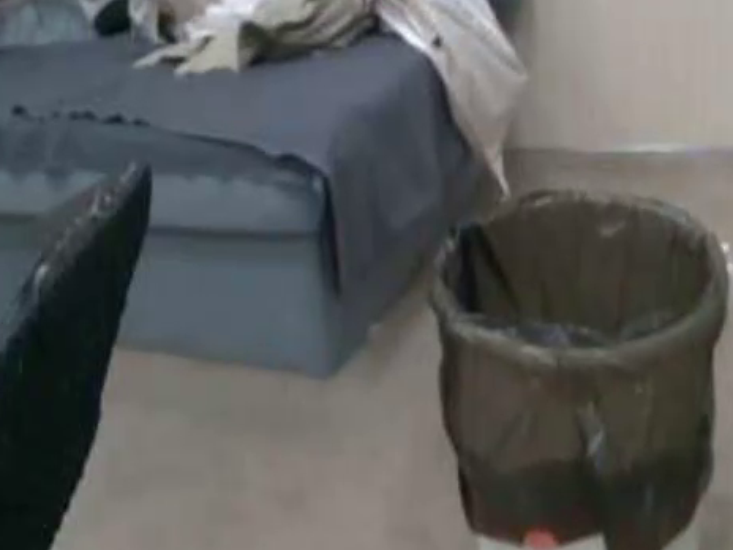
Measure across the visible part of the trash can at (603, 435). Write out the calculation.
Physical span ≈ 20.7 cm
Edges: (445, 421), (711, 445)
Span in the image = √((711 − 445)² + (445 − 421)²) = 267 px
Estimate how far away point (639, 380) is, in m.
0.54
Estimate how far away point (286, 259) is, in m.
1.03
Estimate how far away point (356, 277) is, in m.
1.03
